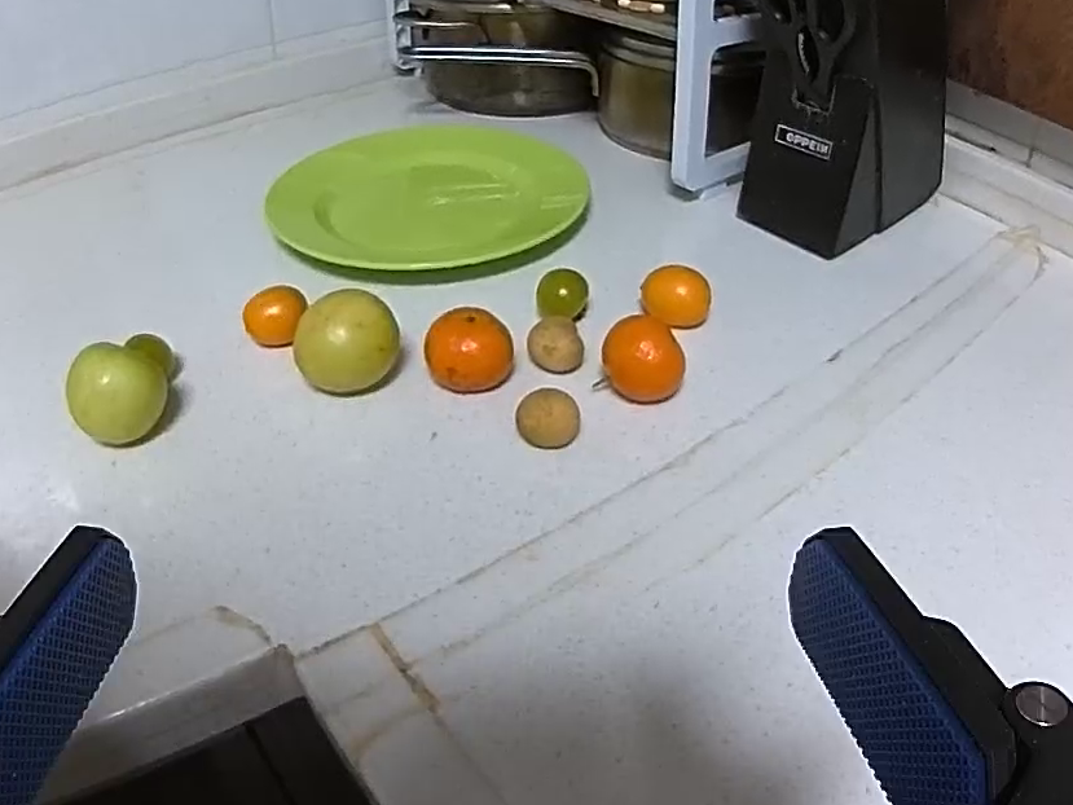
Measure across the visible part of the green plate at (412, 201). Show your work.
Actual size ≈ 21.9 cm
Edges: (265, 208), (588, 189)
Size in pixels = √((588 - 265)² + (208 - 189)²) = 324 px
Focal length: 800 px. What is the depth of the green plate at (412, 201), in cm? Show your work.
Depth = focal length × actual size / size in pixels = 800 × 21.9 / 324 = 54.1 cm
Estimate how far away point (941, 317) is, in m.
0.418
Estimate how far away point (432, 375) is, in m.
0.387
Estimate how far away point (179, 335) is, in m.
0.438
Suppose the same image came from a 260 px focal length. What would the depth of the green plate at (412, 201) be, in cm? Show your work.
Depth = focal length × actual size / size in pixels = 260 × 21.9 / 324 = 17.6 cm
